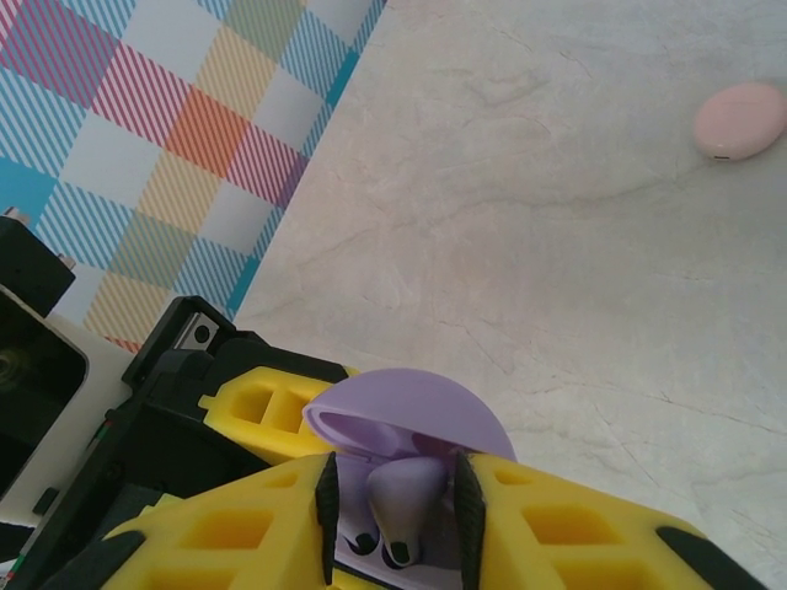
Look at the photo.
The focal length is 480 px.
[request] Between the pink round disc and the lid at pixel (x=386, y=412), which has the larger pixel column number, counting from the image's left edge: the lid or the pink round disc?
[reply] the pink round disc
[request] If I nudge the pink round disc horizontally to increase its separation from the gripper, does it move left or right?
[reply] right
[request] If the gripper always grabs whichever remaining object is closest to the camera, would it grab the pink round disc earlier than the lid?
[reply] no
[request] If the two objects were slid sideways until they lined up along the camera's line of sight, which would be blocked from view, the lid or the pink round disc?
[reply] the pink round disc
